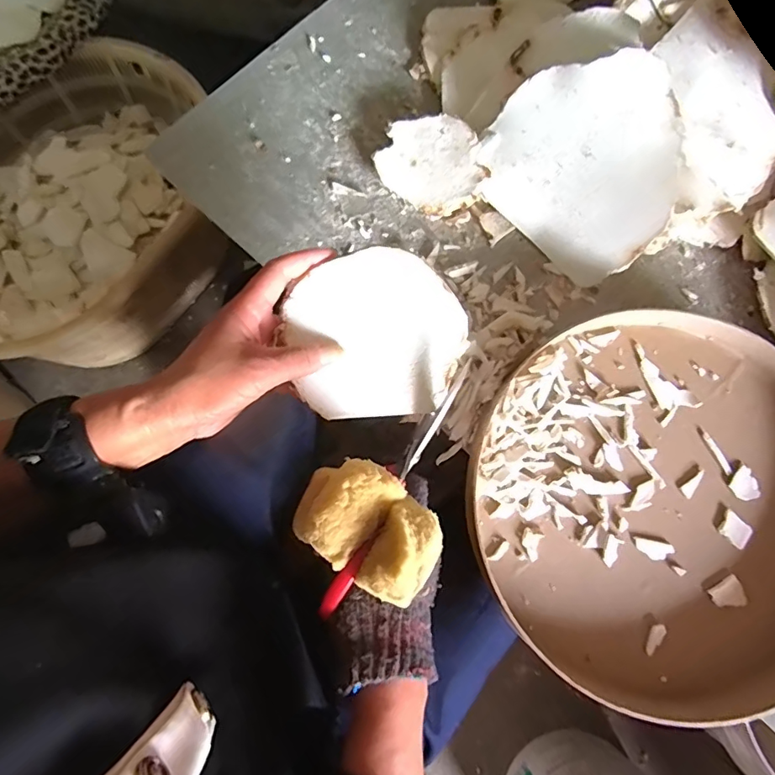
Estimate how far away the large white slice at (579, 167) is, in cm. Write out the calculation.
Edges: (579, 64), (579, 286)
True span: about 18.9 cm
Apparent span = 286 - 64 = 222 px
Focal length: about 490 px
Depth = focal length * true span / apparent span = 490 * 18.9 / 222 = 41.7 cm
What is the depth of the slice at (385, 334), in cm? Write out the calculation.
Edges: (281, 334), (468, 334)
True span: about 12.9 cm
Apparent span = 468 - 281 = 187 px
Depth = focal length * true span / apparent span = 490 * 12.9 / 187 = 33.8 cm
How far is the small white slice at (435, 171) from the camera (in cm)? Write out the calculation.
Edges: (375, 169), (483, 170)
True span: about 10.2 cm
Apparent span = sqrt((483 - 375)^2 + (170 - 169)^2) = 108 px
Depth = focal length * true span / apparent span = 490 * 10.2 / 108 = 46.3 cm
